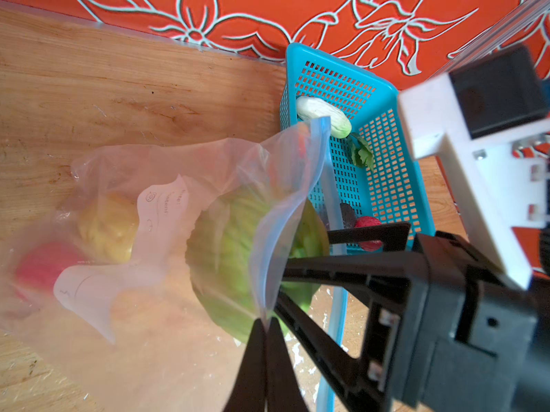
am i right that the surface at (305, 367) is further from camera than the surface at (118, 298)
Yes
Would you say the surface at (248, 330) sits under 27 centimetres away from the camera?
Yes
which one closer to camera, the surface at (419, 336) or the surface at (483, 25)?
The surface at (419, 336)
Checking: how far is the surface at (283, 361) from my camera right now? [cm] No need to be exact.
Roughly 7 centimetres
Distance of the surface at (311, 105) from the lens? [cm] No need to be exact.
Roughly 45 centimetres
